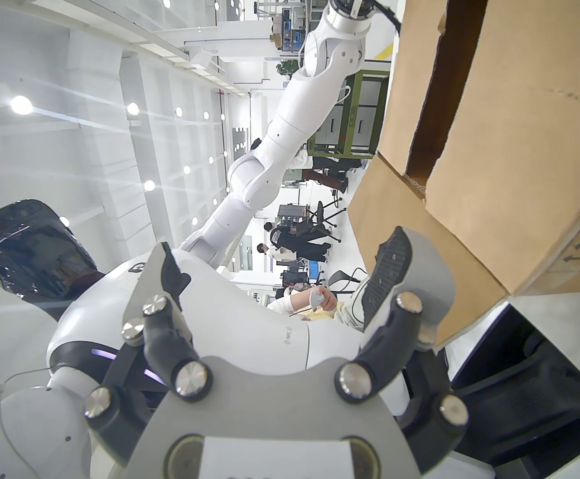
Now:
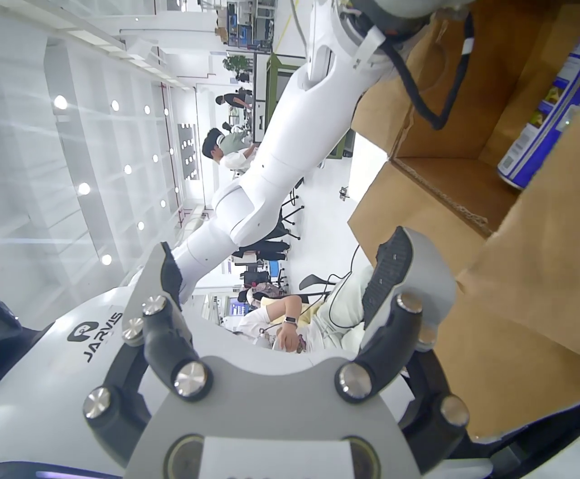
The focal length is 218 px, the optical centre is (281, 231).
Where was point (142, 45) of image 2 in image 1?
[203, 55]
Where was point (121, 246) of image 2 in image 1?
[177, 239]
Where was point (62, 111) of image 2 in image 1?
[135, 116]
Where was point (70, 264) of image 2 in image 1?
[135, 249]
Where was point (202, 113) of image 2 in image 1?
[255, 117]
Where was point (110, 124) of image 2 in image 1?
[174, 128]
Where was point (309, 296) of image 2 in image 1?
[337, 294]
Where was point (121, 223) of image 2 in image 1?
[178, 216]
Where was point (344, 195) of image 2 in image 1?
hidden
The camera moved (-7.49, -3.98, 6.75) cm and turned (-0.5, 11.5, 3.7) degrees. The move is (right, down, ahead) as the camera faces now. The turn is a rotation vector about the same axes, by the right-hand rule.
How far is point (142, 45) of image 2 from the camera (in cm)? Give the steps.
Match in image 1: (203, 55)
Lens distortion: too large to triangulate
Depth by eye ≈ 461.8 cm
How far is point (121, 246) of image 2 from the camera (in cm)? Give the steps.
Match in image 1: (177, 239)
Lens distortion: small
Without the rotation = (177, 239) rotated by (0.5, -11.5, -3.7) degrees = (118, 247)
Parallax in x = 118 - 121 = -3 px, too small to triangulate
Depth by eye ≈ 499.1 cm
